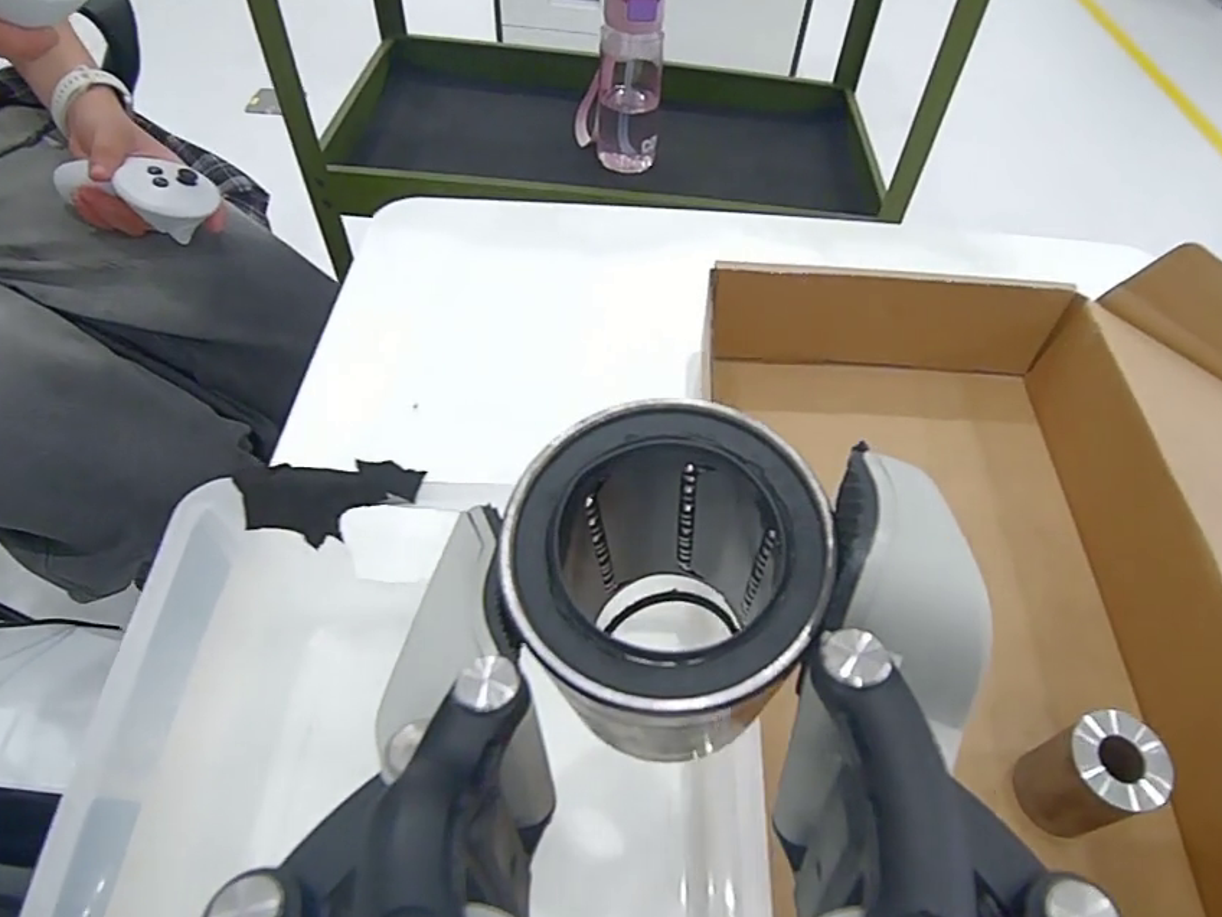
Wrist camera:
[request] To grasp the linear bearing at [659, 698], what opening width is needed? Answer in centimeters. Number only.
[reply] 5.1
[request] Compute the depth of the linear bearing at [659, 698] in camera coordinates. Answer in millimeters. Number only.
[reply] 99
